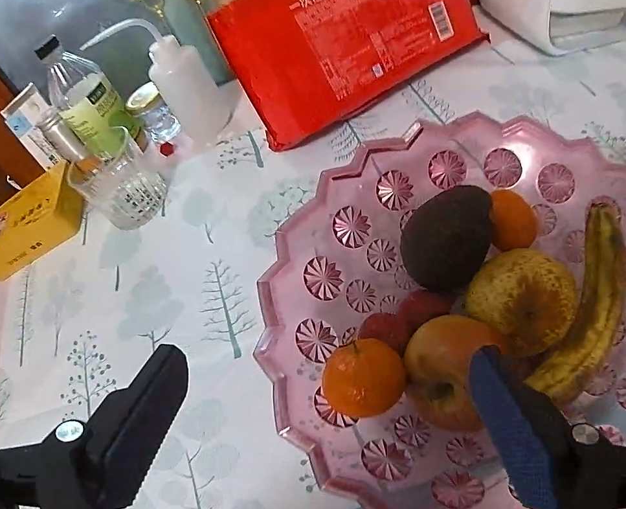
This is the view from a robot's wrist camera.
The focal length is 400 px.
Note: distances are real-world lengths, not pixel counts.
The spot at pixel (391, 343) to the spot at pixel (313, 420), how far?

6.1 cm.

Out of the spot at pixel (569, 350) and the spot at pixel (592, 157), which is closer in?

The spot at pixel (569, 350).

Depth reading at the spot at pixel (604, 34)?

35.4 cm.

